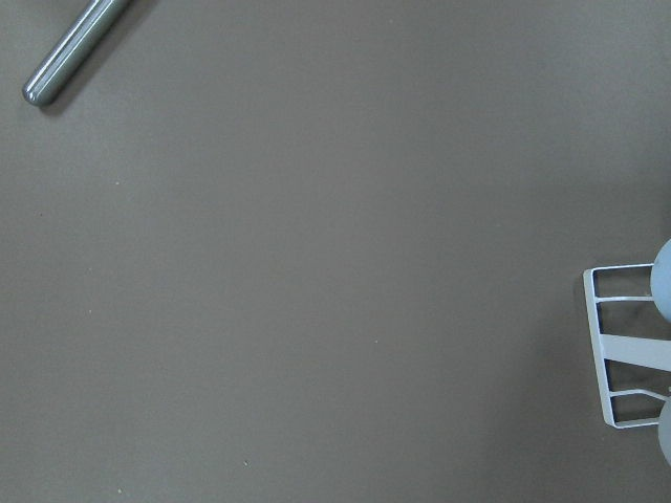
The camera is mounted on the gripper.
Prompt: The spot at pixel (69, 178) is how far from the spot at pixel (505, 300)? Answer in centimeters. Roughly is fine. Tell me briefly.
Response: Straight-line distance, the spot at pixel (505, 300) to the spot at pixel (69, 178): 41 centimeters.

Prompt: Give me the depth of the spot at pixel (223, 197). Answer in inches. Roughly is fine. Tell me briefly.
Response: The range from the camera to the spot at pixel (223, 197) is 17 inches.

